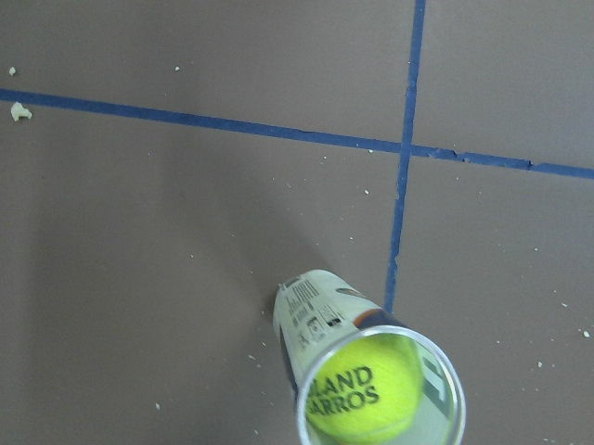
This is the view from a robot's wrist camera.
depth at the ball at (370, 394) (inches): 9
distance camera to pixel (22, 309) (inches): 15
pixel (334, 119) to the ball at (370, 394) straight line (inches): 10
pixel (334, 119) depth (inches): 15
